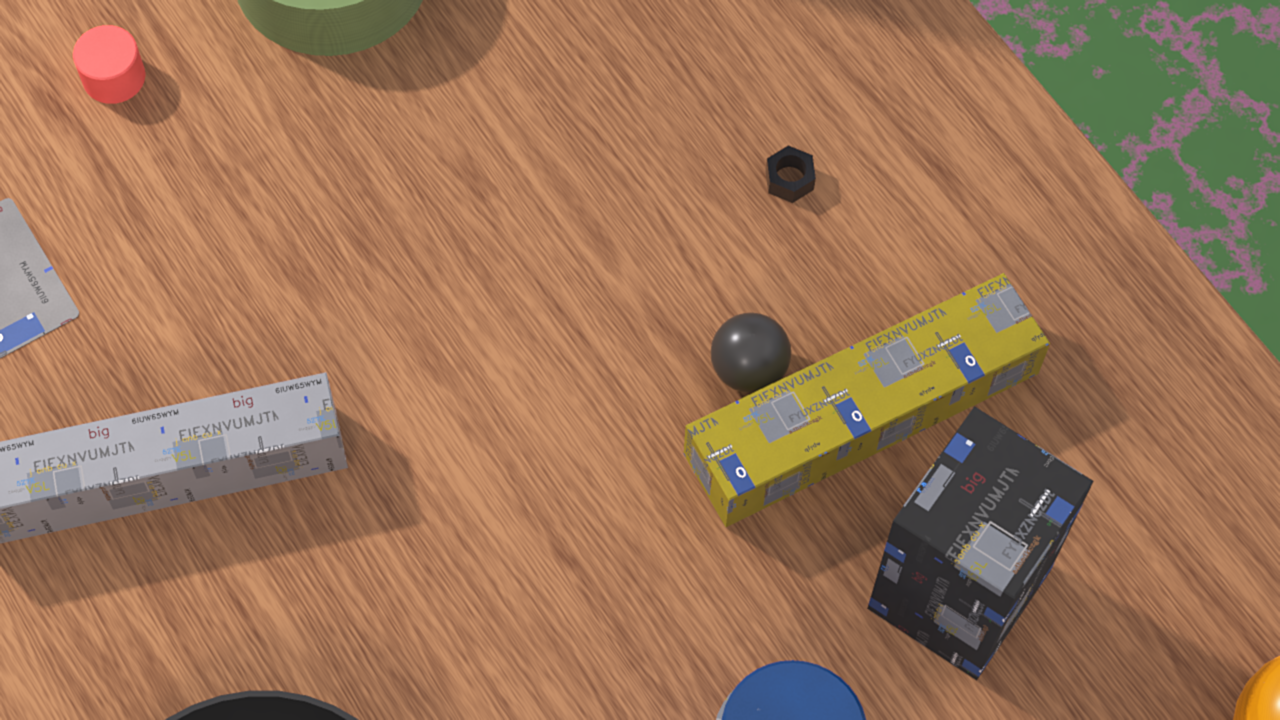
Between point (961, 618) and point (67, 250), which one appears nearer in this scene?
point (961, 618)

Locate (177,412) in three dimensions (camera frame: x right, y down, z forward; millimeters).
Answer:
(-236, 27, 1236)

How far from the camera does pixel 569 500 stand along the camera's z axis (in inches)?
49.85

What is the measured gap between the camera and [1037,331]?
4.155ft

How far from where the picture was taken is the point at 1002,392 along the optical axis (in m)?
1.295

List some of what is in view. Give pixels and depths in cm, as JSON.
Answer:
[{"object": "nut", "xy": [793, 161], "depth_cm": 134.6}]

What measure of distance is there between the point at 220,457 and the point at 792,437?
291mm

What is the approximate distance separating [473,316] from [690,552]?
17.9 cm

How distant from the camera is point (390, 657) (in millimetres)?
1229

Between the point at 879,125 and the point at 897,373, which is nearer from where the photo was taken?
the point at 897,373

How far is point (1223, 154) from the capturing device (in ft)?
7.191

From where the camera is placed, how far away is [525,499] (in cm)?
126.6

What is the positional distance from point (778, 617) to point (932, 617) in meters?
0.087

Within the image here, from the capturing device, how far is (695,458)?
49.40 inches

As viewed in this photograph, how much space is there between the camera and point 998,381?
4.186 ft

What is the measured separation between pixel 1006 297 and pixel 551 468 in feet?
0.840

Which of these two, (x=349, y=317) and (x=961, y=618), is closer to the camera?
(x=961, y=618)

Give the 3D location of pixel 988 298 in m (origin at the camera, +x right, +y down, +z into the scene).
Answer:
(0.184, -0.032, 1.274)
